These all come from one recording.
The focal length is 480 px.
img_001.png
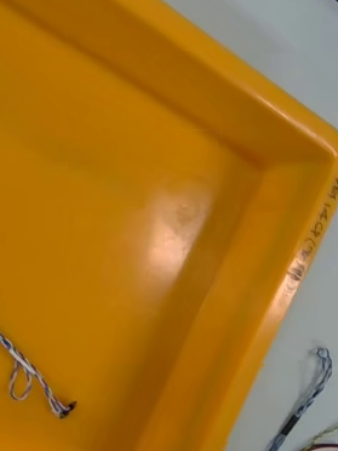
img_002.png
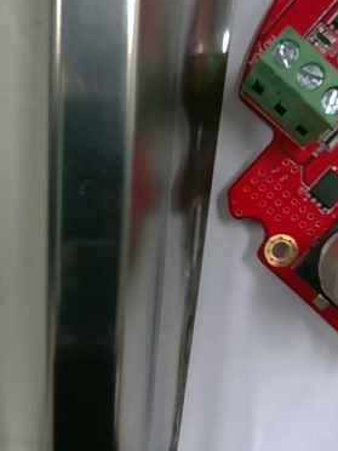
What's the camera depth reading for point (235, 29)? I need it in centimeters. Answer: 9.0cm
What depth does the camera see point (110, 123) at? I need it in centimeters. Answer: 6.0cm
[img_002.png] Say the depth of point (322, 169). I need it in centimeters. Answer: 8.9cm
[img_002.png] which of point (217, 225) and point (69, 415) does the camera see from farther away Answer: point (217, 225)
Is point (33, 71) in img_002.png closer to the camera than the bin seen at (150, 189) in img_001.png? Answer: yes
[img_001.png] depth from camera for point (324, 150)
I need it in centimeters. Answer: 32.1cm
